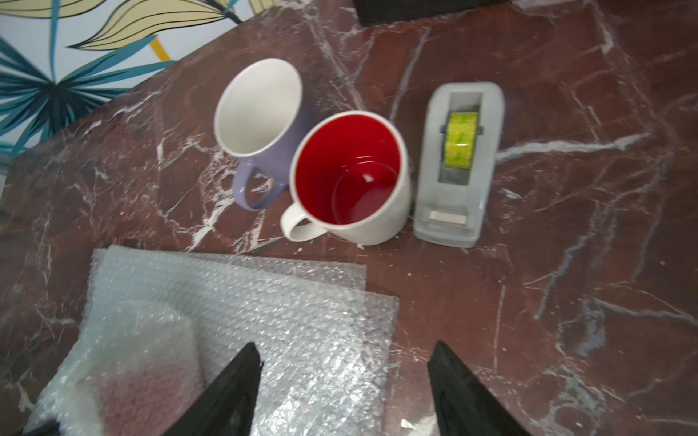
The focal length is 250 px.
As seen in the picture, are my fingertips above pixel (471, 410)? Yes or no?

Yes

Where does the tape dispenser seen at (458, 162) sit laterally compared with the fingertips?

8.4 cm to the right

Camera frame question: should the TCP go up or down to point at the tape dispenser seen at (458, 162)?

Up

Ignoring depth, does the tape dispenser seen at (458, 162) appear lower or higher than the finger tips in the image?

Higher

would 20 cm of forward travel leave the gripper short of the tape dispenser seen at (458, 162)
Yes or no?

No

